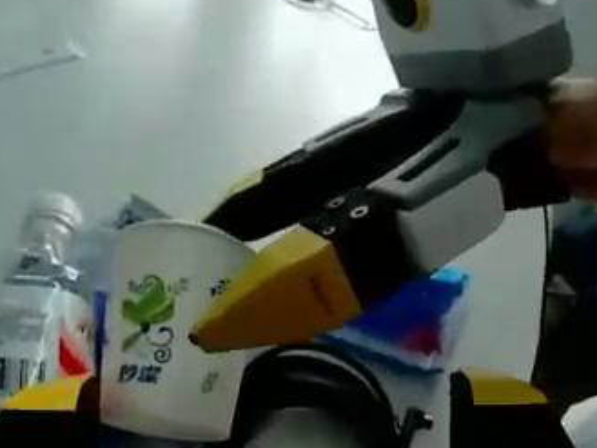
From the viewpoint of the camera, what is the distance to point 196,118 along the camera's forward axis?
0.357 metres

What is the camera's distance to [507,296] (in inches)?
13.12

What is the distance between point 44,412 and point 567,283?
179.0cm

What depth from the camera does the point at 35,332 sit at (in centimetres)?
10.9

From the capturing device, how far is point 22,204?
21.5cm

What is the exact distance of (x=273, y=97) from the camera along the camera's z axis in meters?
0.442

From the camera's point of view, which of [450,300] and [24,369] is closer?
[24,369]

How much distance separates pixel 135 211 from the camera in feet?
0.754

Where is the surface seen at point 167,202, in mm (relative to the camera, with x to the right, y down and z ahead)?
(-94, -16, 267)

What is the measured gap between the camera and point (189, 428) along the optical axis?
0.382ft

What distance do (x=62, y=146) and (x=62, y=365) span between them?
22.3 centimetres

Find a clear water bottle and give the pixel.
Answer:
(22, 307)

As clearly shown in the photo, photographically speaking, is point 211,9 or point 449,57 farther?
point 211,9

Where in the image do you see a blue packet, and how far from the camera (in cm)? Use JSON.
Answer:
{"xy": [416, 316], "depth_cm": 25.0}

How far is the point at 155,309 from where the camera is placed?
0.439 feet

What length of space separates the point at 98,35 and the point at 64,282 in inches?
17.56

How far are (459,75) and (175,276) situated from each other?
134 mm

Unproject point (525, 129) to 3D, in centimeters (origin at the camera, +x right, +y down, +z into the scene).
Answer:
(7.5, -3.0, 10.8)

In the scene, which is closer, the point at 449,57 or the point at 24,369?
the point at 24,369
